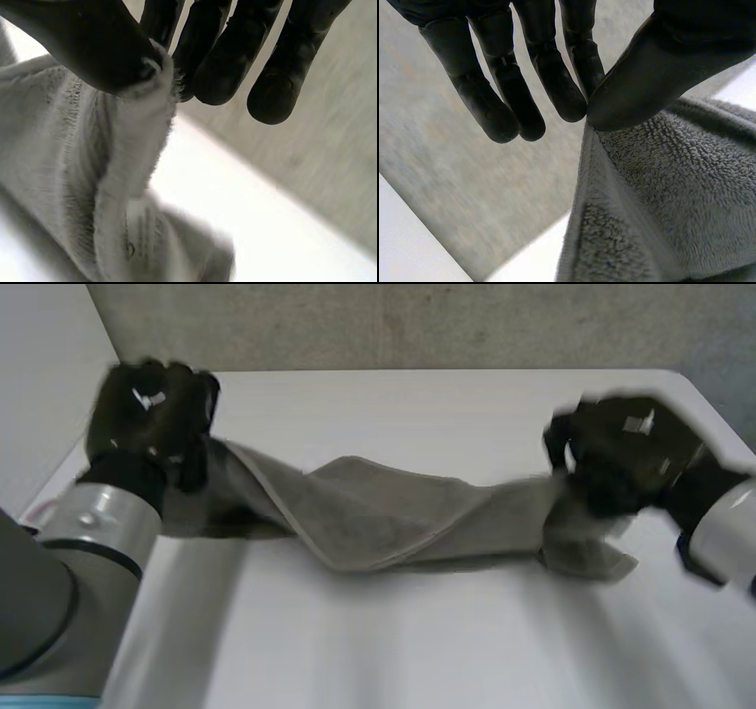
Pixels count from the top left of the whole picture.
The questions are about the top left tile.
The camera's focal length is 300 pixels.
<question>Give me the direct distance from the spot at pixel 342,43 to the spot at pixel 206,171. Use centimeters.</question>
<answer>About 37.8 cm</answer>
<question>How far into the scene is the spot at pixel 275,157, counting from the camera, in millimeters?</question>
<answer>About 704 mm</answer>
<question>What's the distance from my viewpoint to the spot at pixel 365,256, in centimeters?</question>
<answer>About 61.2 cm</answer>
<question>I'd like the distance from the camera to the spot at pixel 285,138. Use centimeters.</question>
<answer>About 68.8 cm</answer>
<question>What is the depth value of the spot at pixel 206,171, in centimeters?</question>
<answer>About 60.6 cm</answer>
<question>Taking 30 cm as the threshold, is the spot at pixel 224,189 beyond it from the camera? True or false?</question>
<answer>True</answer>
